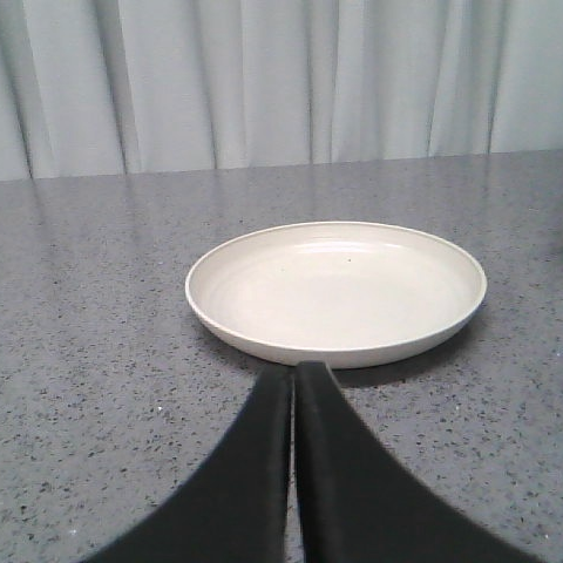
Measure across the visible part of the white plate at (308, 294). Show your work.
Actual span ≈ 18.5 cm
Edge pixels: (187, 294), (483, 294)
Apparent span = 483 - 187 = 296 px
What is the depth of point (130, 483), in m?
0.262
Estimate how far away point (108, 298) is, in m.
0.436
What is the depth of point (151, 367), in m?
0.347
